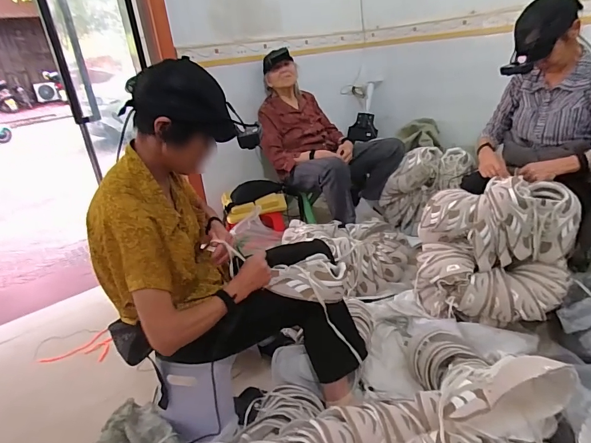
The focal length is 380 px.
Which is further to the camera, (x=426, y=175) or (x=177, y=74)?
(x=426, y=175)

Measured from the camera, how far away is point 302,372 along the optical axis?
3.334ft

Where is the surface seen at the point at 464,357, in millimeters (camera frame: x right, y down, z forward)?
(436, 354, 997)

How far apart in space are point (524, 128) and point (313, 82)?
1.235 m

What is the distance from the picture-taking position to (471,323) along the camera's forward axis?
3.959 feet

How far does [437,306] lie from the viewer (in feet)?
4.115

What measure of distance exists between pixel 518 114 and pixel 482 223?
548mm

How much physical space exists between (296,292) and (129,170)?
1.598 ft

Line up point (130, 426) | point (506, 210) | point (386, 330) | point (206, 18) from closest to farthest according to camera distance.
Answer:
point (130, 426) < point (506, 210) < point (386, 330) < point (206, 18)

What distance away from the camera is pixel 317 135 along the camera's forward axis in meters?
1.914

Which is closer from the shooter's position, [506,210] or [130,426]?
[130,426]

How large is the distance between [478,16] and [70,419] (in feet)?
7.779

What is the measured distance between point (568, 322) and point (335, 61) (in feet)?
5.807

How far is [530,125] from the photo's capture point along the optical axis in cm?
137.6

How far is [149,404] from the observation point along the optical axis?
3.235 ft

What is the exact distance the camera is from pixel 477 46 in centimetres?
194.4

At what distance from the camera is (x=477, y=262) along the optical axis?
116.1cm

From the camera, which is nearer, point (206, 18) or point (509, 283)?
point (509, 283)

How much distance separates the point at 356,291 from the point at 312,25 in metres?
1.605

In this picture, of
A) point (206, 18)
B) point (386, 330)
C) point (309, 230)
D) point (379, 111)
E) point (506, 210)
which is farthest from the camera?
point (379, 111)

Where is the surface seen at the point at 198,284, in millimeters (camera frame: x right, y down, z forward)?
(-237, 155, 911)

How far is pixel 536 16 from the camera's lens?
3.829 ft

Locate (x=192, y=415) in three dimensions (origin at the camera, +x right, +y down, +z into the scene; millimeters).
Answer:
(-263, 495, 947)
